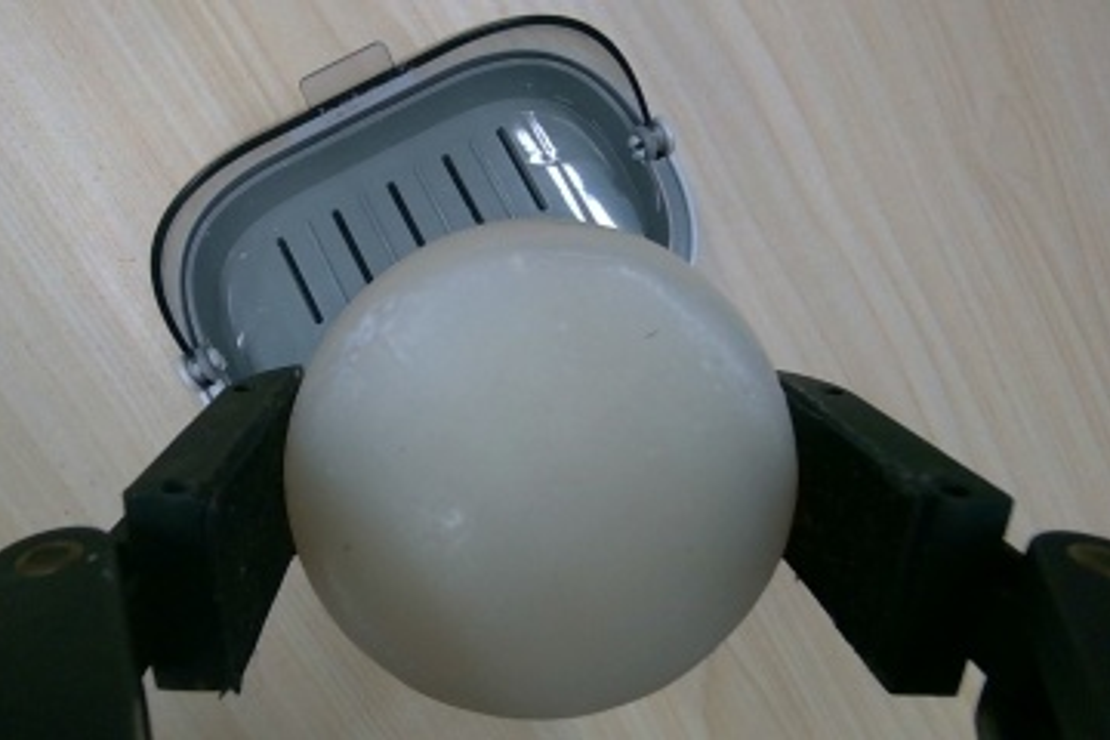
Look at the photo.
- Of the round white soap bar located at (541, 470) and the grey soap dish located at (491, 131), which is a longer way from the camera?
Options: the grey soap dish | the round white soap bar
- the grey soap dish
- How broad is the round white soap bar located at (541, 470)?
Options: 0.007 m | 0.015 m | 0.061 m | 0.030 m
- 0.061 m
